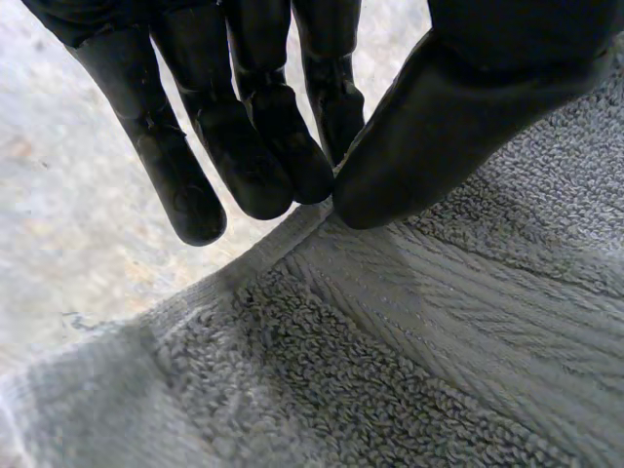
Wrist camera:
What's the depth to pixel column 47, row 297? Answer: 0.503 m
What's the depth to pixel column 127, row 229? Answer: 0.539 m
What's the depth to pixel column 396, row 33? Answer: 0.710 m
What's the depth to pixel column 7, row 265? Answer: 0.490 m
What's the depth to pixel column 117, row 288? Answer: 0.534 m
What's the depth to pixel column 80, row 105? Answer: 0.521 m
